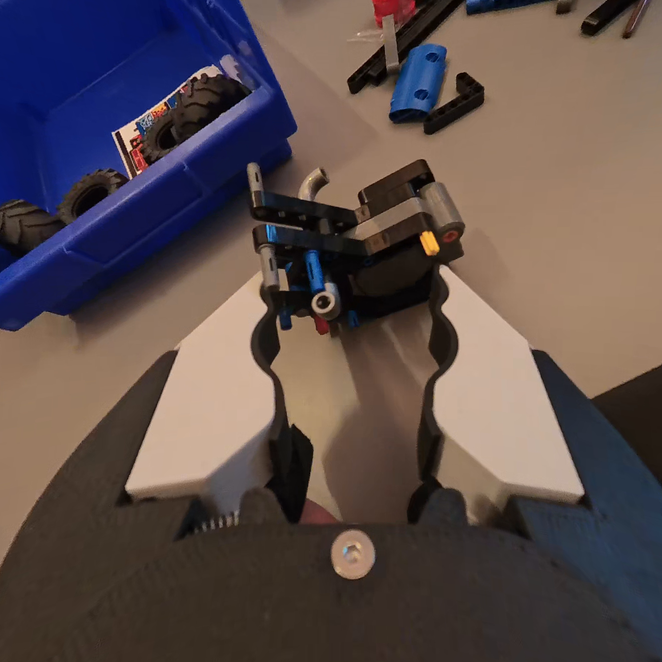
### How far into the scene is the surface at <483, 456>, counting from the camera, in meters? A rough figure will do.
0.07 m.

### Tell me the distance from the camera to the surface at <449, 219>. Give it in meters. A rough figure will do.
0.13 m.

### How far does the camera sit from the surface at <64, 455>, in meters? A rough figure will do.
0.21 m.

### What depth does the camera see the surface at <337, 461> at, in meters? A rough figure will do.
0.16 m.

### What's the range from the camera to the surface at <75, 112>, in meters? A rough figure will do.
0.35 m.

